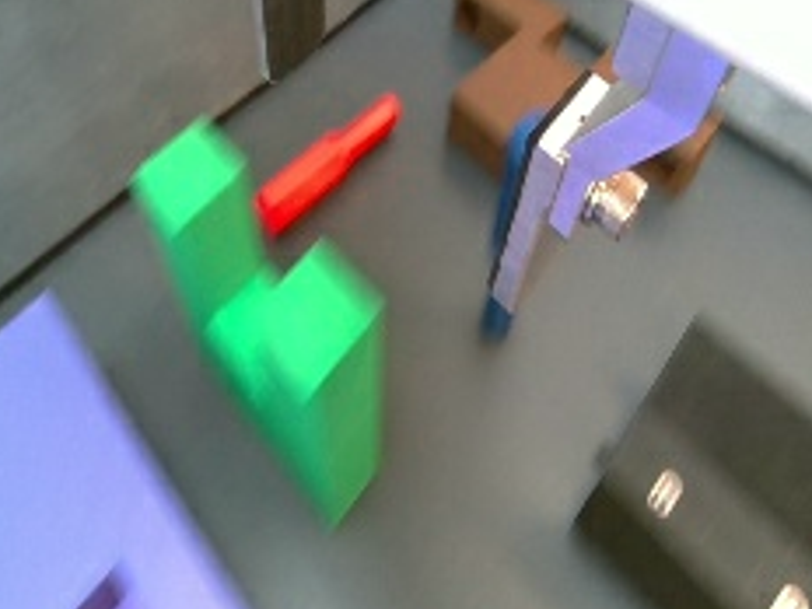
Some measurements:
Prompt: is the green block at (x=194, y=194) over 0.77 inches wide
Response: Yes.

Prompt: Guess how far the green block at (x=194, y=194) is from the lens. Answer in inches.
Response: 7.9 inches or so.

